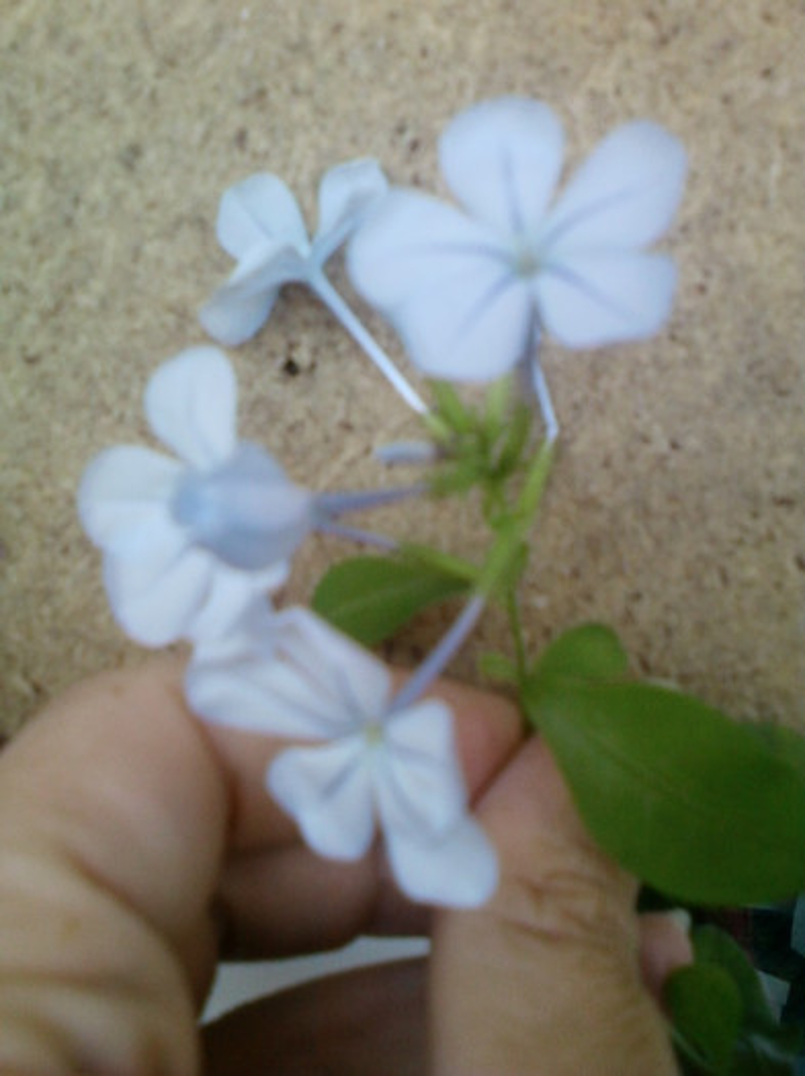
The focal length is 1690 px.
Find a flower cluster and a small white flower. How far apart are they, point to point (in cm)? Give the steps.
Flower cluster: at (257, 511), depth ≈ 13.2 cm
Small white flower: at (525, 242), depth ≈ 14.0 cm
Difference in the image plane ≈ 3.1 cm
Depth difference = 14.0 - 13.2 = 0.8 cm
Total distance = sqrt(difference in the image plane^2 + depth difference^2) = sqrt(3.1^2 + 0.8^2) = 3.2 cm
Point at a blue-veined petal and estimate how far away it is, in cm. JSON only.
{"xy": [285, 679], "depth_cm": 13.5}
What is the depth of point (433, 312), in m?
0.135
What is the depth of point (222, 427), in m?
0.143
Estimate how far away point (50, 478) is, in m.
0.206
